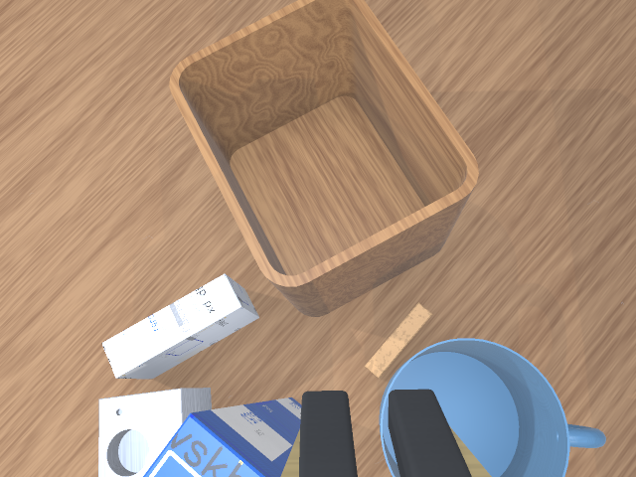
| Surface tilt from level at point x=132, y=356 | 0 deg |
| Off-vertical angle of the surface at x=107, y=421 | 90 deg |
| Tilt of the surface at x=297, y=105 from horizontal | 90 deg |
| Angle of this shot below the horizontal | 73 deg |
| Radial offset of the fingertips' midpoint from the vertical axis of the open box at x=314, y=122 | 6 in |
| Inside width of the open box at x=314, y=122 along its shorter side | 5 in |
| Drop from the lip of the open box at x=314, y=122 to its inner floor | 5 in |
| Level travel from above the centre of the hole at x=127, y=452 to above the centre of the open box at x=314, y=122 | 9 in |
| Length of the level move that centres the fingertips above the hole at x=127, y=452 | 6 in |
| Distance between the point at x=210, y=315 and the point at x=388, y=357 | 5 in |
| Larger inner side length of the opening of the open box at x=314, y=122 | 6 in |
